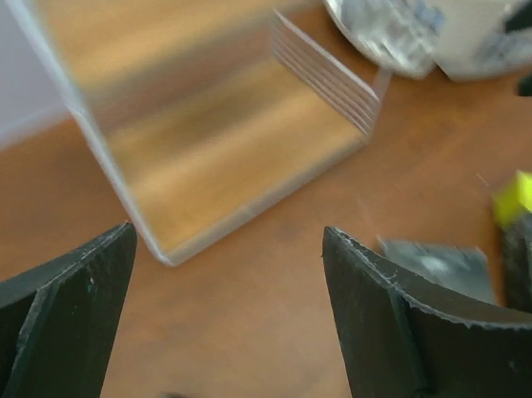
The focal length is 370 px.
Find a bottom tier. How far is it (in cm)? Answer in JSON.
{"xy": [209, 160], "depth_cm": 46.0}
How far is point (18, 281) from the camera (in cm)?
8.9
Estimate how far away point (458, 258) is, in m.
0.338
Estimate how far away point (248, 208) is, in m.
0.427
